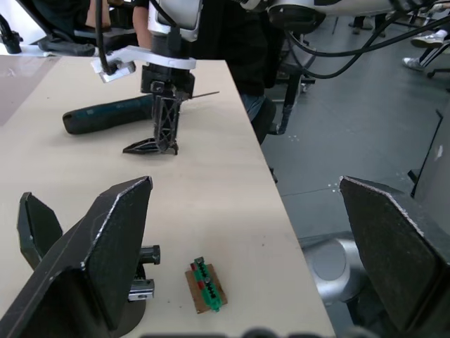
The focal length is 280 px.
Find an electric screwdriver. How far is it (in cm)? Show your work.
Position in the image: (105, 117)
Endpoints: (106, 104), (111, 127)
Span in pixels = √((111 − 106)² + (127 − 104)²) = 24 px
Actual span ≈ 3.6 cm
Depth = focal length × actual span / span in pixels = 280 × 3.6 / 24 = 42.0 cm
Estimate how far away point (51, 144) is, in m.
0.395
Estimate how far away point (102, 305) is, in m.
0.063
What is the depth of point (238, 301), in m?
0.244
